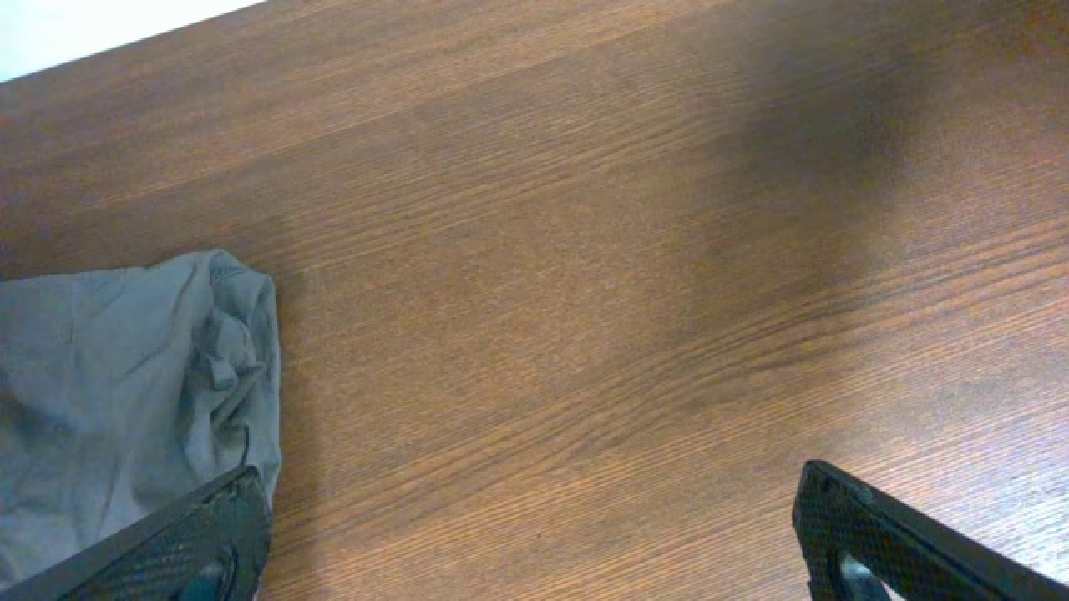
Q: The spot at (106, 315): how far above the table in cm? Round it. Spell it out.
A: Four centimetres
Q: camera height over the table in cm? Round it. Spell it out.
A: Thirty-three centimetres
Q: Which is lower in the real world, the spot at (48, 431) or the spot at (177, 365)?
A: The spot at (48, 431)
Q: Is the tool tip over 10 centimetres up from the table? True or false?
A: True
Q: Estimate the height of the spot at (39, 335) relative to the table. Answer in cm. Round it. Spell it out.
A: Four centimetres
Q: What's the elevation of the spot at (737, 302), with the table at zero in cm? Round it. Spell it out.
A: Zero centimetres
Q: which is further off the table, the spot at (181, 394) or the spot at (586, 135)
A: The spot at (181, 394)
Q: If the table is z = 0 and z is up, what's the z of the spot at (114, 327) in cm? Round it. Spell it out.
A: Four centimetres
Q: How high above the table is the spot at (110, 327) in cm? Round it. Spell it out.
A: Four centimetres
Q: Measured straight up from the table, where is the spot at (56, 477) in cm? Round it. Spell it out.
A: Four centimetres
